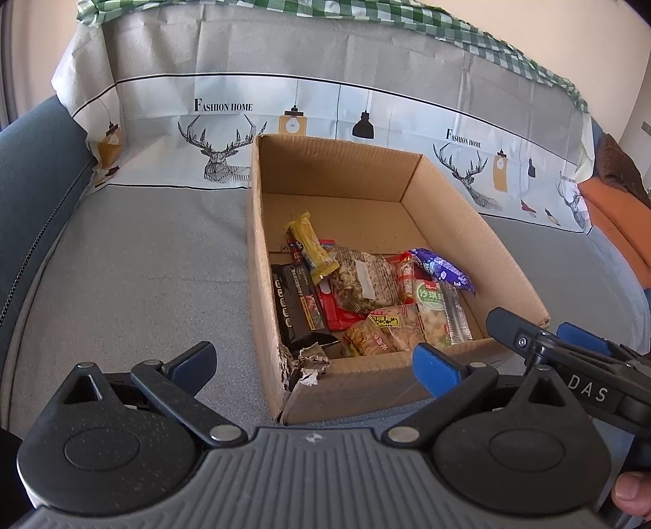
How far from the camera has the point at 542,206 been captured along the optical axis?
2.591 ft

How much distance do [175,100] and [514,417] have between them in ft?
2.215

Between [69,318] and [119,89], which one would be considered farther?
[119,89]

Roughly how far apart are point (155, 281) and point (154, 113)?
1.302 ft

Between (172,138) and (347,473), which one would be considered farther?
(172,138)

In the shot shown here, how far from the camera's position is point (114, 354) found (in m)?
0.262

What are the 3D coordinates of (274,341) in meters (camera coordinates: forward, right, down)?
(0.188, -0.027, 0.044)

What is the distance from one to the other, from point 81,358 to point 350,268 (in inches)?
12.67

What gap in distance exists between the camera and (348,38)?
0.518m

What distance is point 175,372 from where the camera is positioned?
92 mm

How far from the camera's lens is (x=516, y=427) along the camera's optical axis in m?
0.053

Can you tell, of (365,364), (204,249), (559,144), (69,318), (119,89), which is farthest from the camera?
(559,144)

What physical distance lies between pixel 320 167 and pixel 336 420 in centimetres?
35.7

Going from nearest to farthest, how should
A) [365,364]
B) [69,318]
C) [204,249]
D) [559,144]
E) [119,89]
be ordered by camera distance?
1. [365,364]
2. [69,318]
3. [204,249]
4. [119,89]
5. [559,144]

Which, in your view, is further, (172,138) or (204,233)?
(172,138)

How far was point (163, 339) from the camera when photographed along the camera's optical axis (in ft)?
0.959

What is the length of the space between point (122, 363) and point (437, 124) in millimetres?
814

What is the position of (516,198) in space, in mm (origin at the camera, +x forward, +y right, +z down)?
(763, 615, -224)

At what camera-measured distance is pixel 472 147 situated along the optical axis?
0.711 m

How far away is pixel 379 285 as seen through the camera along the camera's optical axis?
331 millimetres

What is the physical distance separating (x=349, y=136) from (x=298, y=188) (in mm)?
271

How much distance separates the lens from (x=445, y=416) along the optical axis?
2.53 inches

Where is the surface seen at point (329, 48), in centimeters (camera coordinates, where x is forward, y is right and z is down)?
(52.6, 2.8, -48.5)
